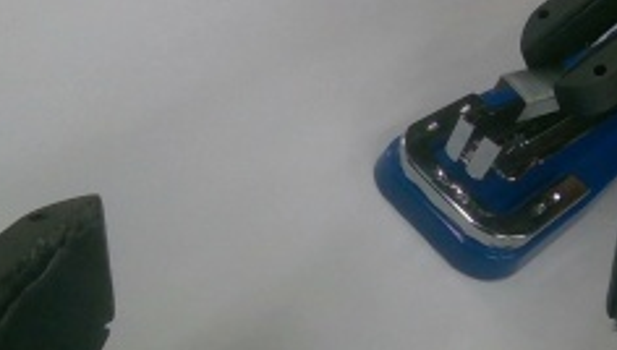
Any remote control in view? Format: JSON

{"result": false}

